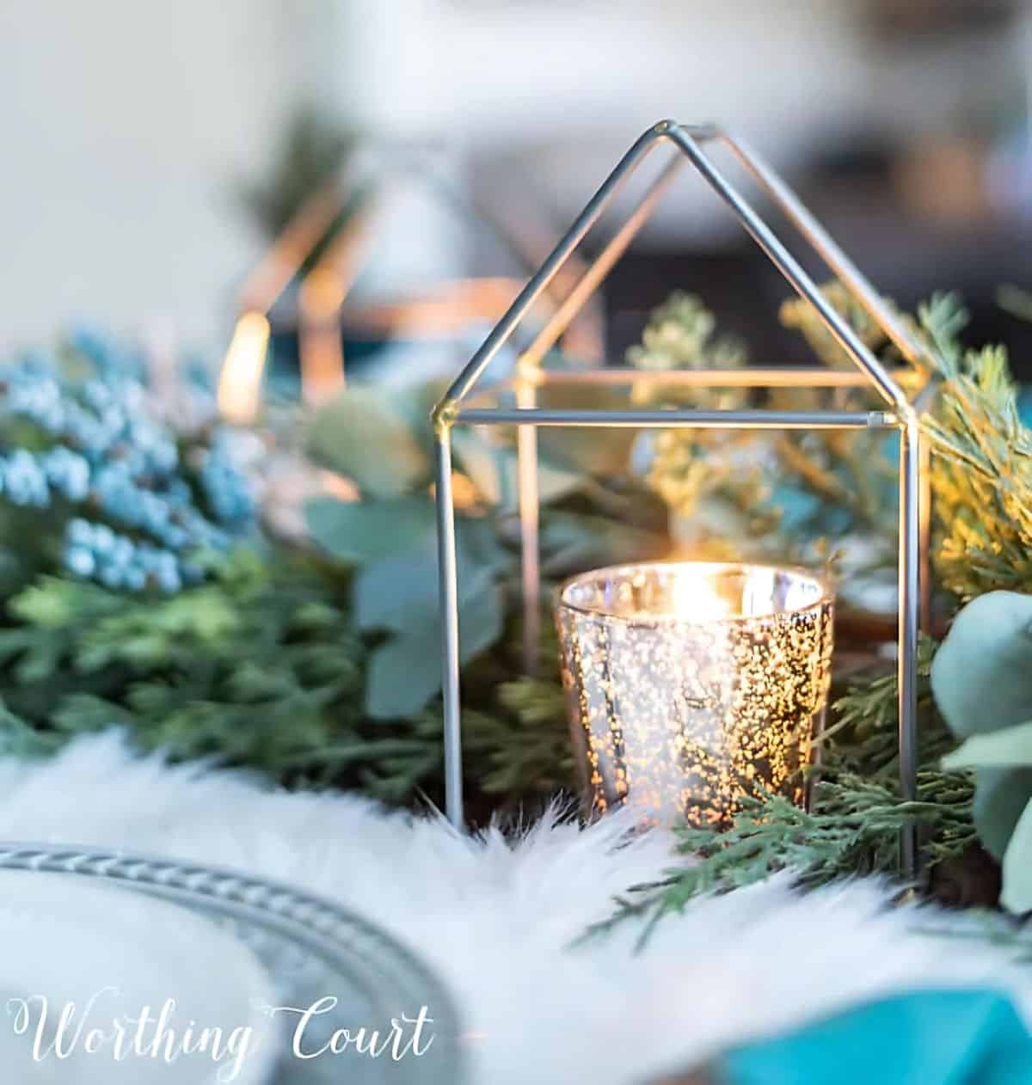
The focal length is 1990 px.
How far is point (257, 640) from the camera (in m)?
0.62
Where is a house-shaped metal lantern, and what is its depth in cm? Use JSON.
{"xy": [684, 419], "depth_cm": 48.0}
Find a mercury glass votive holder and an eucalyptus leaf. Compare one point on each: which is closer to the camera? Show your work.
Mercury glass votive holder: pixel (695, 683), depth: about 49.1 cm
Eucalyptus leaf: pixel (422, 646), depth: about 59.0 cm
Compare the depths: 49.1 < 59.0
Answer: mercury glass votive holder
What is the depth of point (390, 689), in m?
0.58
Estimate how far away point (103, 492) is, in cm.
64.8
